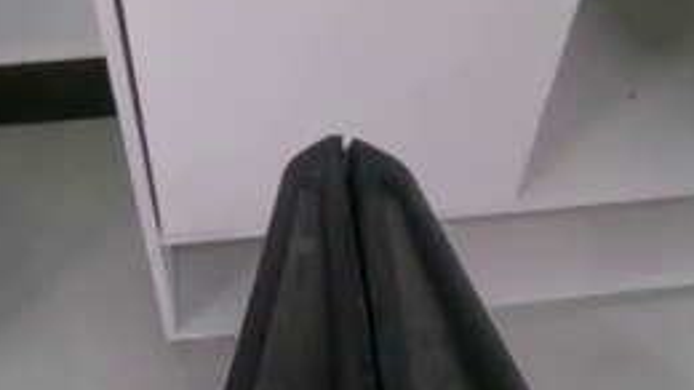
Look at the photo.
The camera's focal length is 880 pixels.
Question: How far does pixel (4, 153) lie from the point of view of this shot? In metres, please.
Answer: It's about 0.912 metres away.

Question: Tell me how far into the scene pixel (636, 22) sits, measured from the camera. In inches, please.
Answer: The depth is 32.6 inches.

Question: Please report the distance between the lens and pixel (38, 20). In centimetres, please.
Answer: That's 85.7 centimetres.

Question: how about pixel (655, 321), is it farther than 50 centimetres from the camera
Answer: Yes

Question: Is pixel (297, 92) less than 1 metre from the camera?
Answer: Yes

